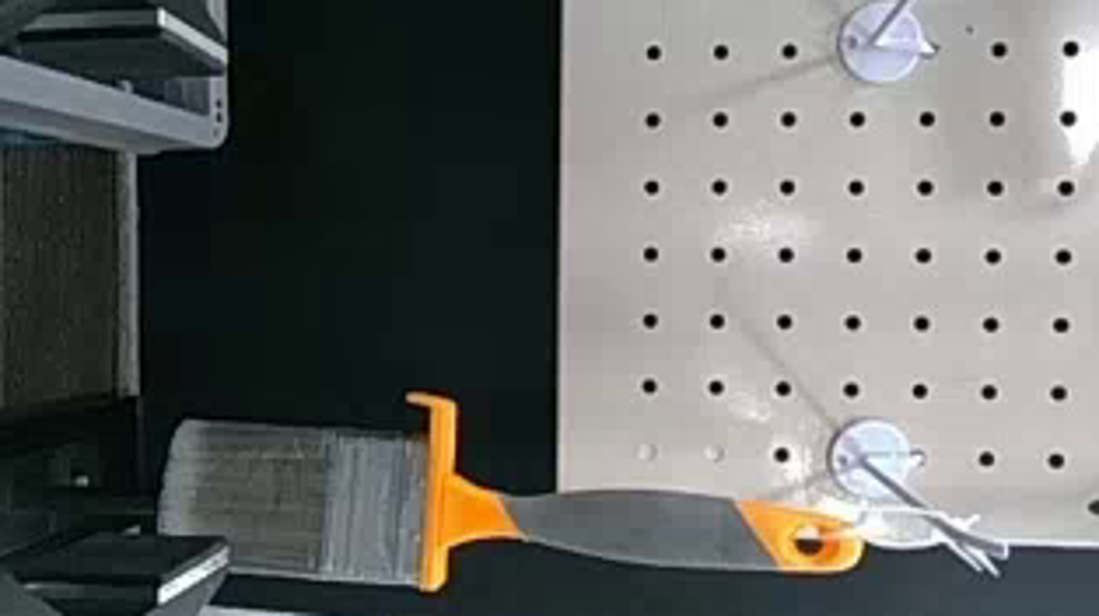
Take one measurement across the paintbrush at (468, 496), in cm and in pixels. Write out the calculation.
Real size ~ 23.1 cm
Endpoints: (170, 469), (853, 533)
Apparent size = sqrt((853 - 170)**2 + (533 - 469)**2) = 686 px
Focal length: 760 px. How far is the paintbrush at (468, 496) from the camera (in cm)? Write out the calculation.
Distance = focal length * real size / apparent size = 760 * 23.1 / 686 = 25.6 cm
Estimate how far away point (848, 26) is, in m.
0.32
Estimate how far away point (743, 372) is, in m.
0.33
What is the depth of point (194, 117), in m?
0.26
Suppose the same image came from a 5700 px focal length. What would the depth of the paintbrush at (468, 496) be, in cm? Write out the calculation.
Distance = focal length * real size / apparent size = 5700 * 23.1 / 686 = 191.9 cm
